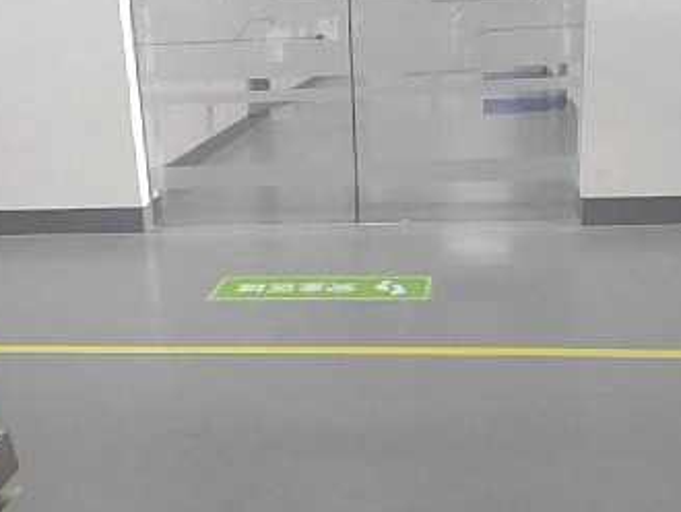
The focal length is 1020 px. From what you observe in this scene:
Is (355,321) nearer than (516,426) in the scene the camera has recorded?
No

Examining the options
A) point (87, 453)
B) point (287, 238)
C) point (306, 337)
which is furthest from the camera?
point (287, 238)

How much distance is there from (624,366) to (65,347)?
5.177 ft

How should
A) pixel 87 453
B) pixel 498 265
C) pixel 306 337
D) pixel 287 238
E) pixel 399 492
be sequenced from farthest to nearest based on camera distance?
pixel 287 238
pixel 498 265
pixel 306 337
pixel 87 453
pixel 399 492

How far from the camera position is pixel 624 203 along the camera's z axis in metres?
4.097

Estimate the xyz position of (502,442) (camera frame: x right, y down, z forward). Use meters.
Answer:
(0.354, 0.410, 2.254)

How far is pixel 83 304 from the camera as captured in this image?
3.420 meters

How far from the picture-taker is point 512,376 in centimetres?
261.9

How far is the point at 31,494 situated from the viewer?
209.5 cm

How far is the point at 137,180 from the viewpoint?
4.301m

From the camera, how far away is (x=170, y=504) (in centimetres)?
203.3

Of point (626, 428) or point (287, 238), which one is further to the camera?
point (287, 238)

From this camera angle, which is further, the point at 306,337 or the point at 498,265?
the point at 498,265

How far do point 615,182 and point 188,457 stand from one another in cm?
242.7

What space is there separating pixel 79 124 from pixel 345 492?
2686 mm

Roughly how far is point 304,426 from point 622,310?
46.34 inches

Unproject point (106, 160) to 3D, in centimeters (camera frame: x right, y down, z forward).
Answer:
(-99.0, -40.7, 429.6)

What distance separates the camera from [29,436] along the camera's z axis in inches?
93.74

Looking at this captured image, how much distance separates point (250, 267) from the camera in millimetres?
3754

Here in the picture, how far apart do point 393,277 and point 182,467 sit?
1.497 m

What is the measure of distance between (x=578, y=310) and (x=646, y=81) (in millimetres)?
1282

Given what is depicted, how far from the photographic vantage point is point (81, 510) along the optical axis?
2026mm

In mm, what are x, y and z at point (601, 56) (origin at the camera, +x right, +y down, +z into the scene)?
(978, -747, 3981)
